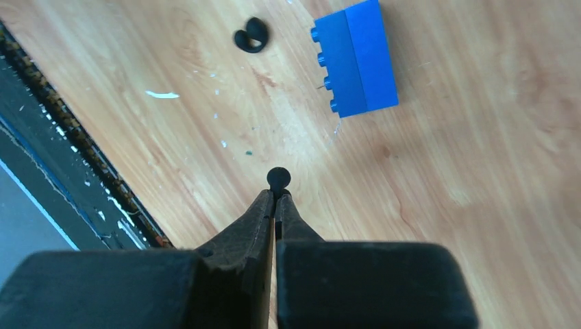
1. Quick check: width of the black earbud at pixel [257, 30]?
1.8cm
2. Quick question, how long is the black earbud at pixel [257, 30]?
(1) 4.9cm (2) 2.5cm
2
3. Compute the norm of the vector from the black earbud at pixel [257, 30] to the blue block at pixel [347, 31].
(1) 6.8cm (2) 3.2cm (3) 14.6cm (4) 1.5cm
1
